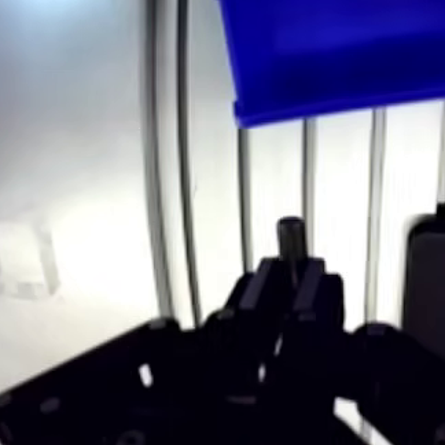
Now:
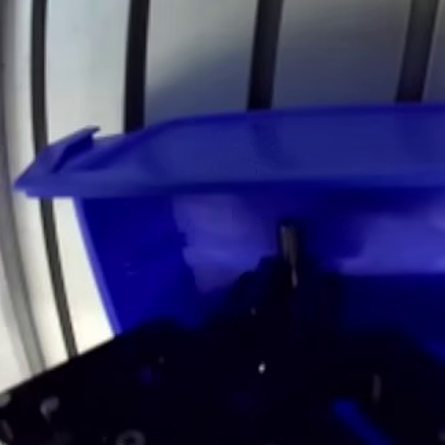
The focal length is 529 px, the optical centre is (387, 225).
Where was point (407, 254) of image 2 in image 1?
[395, 26]
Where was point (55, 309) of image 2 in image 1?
[176, 113]
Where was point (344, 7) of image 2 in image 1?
out of view
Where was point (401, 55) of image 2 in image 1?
out of view
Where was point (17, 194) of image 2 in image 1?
[160, 37]
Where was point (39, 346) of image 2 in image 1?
[156, 151]
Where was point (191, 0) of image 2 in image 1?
out of view
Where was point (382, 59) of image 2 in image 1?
out of view
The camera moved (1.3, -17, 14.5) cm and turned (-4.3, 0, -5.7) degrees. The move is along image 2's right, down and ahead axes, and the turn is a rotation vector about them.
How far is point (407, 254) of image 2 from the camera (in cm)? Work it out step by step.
Match in image 1: (395, 26)
Lens distortion: too large to triangulate
Depth ~ 18.5 cm
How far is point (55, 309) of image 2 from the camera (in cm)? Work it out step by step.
Match in image 1: (176, 113)
Lens distortion: too large to triangulate
Depth ~ 22.0 cm
